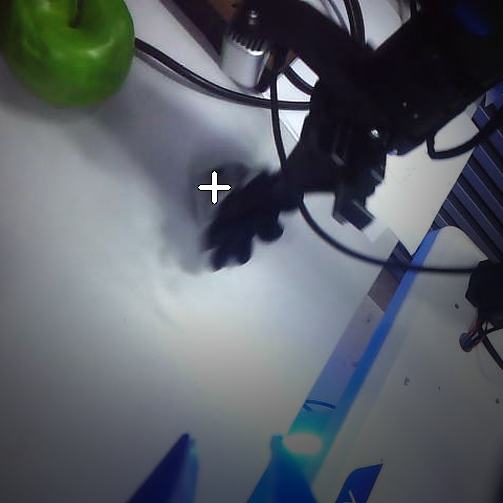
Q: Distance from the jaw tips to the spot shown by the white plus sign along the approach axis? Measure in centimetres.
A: 29.4
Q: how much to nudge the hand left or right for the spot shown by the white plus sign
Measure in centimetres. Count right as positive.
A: -4.6
